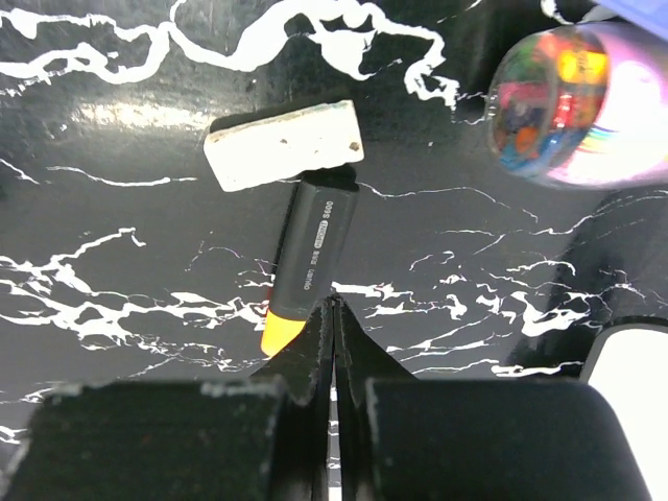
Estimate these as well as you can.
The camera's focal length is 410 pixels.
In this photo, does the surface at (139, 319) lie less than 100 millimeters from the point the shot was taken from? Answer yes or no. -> No.
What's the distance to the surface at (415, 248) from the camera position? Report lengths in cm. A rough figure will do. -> 20 centimeters.
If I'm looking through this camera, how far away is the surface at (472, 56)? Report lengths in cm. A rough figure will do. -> 14 centimeters.
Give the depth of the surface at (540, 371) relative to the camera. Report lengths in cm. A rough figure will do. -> 28 centimeters.
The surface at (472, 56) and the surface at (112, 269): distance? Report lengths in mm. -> 177 millimeters.
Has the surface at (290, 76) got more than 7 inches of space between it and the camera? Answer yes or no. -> No.
